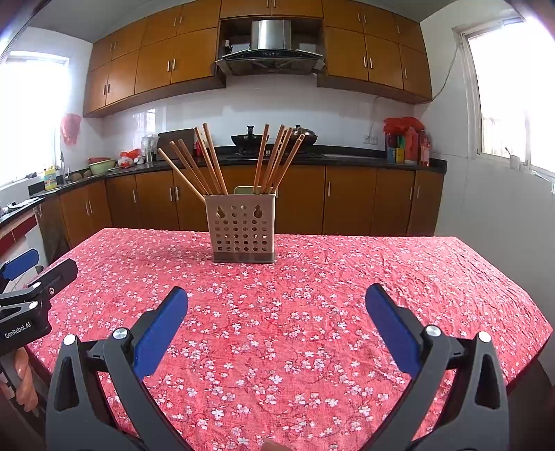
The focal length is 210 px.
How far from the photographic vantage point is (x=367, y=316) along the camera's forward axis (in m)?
0.273

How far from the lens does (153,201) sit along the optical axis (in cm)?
150.3

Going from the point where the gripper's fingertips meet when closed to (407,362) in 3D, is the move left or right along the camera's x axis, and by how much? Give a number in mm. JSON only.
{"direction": "right", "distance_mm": 49}

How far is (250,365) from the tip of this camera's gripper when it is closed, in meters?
0.148

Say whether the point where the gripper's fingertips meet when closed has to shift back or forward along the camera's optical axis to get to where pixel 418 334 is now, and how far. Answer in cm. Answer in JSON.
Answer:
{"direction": "back", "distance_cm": 6.7}

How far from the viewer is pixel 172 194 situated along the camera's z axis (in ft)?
4.893

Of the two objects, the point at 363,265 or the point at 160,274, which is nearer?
the point at 160,274

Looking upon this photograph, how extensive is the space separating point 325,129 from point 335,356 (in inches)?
78.52

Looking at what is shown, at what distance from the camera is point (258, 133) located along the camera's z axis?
186.5 centimetres

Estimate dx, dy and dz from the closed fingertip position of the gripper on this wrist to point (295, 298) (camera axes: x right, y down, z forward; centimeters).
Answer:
(2.8, 7.8, 19.4)

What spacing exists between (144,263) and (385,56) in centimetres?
218.8

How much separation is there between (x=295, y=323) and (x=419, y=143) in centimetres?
196.8

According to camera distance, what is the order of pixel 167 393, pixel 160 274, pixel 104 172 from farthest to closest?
pixel 104 172 → pixel 160 274 → pixel 167 393

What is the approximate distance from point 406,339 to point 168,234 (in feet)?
1.931

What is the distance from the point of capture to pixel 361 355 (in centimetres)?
21.0

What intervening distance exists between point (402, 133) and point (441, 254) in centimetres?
169.7

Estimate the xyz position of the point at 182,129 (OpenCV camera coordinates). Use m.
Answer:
(-0.918, -0.925, 1.783)

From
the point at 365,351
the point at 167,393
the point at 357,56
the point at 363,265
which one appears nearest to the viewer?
the point at 167,393

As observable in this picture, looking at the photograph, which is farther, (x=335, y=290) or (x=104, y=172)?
(x=104, y=172)

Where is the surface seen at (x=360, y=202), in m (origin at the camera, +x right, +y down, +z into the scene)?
(0.632, -0.173, 1.544)

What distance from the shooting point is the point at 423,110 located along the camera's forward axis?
5.154 ft

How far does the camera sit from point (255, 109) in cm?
178.6

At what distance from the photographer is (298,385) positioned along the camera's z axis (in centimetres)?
17.9

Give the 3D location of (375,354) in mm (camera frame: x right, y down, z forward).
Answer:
(120, 158, 207)

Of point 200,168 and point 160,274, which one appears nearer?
point 160,274

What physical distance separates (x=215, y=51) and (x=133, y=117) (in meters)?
1.207

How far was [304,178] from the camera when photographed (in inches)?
58.12
